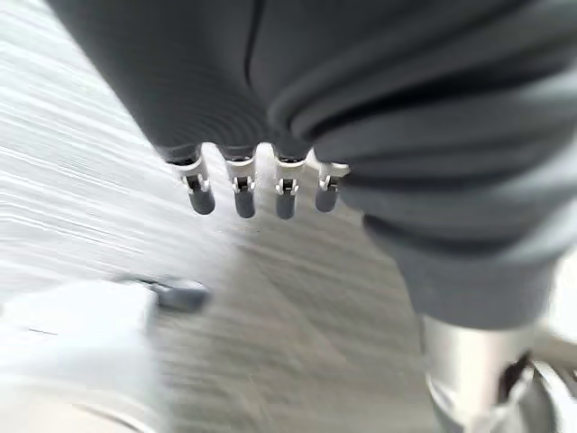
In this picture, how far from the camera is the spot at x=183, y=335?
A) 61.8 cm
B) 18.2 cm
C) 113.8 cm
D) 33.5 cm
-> A
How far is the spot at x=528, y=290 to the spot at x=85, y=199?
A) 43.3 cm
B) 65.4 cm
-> B
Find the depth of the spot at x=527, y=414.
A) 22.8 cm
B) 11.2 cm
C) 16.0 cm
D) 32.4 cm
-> A
